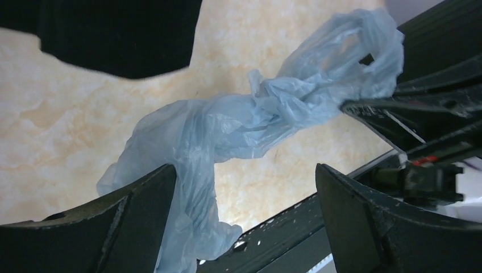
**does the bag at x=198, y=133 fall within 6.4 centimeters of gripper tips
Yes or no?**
Yes

